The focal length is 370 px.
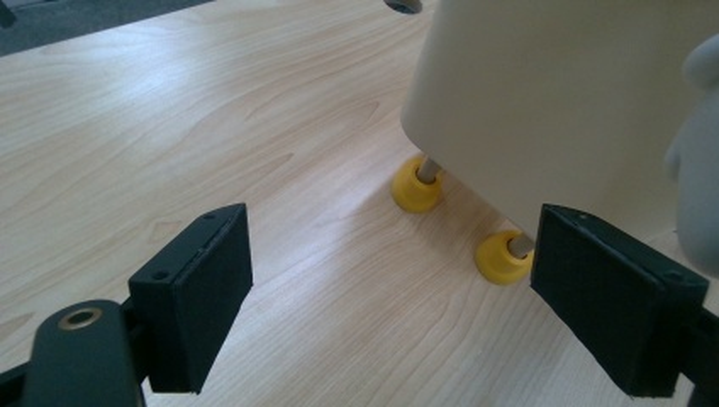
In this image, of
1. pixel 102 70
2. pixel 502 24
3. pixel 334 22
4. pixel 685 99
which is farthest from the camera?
pixel 334 22

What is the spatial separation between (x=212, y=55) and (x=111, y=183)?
0.143 meters

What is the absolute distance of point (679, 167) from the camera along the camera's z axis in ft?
0.288

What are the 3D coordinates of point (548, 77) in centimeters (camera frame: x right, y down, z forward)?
(7.5, -5.0, 14.5)

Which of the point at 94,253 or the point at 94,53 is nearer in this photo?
the point at 94,253

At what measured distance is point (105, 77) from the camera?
0.279 metres

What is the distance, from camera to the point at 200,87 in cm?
29.3

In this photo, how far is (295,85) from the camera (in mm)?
316

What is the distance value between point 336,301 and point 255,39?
250 millimetres

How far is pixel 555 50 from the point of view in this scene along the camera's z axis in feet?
0.452

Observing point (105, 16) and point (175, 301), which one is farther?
point (105, 16)

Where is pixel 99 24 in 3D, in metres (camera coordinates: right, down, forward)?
(-0.847, -0.583, 1.187)

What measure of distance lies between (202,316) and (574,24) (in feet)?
0.488

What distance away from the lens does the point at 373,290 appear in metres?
0.237

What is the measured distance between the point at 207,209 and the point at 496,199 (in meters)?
0.178

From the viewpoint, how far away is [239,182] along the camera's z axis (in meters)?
0.256

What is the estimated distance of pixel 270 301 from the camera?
0.219 metres

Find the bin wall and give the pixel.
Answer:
[550,102]
